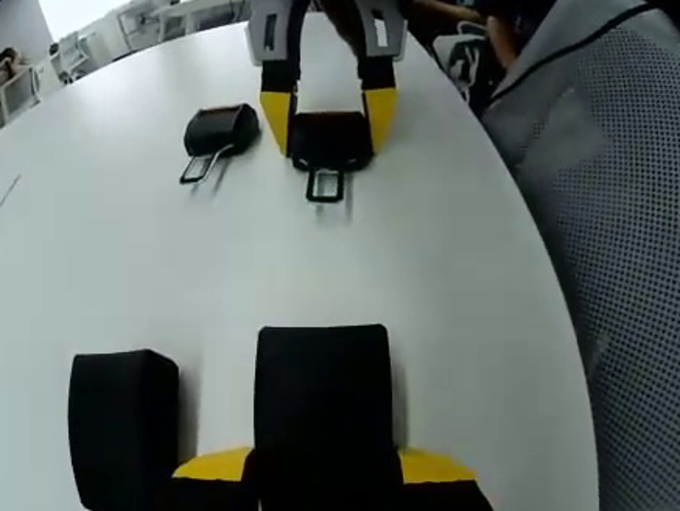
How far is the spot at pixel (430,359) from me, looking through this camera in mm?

145 millimetres

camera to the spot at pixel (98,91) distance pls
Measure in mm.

403 millimetres

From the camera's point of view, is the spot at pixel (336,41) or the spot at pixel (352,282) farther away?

the spot at pixel (336,41)

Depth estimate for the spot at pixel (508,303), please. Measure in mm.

160 millimetres

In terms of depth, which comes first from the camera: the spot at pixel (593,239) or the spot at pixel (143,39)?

the spot at pixel (593,239)

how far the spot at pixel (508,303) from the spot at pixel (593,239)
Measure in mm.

76 millimetres

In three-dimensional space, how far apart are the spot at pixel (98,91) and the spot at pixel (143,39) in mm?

3528 millimetres

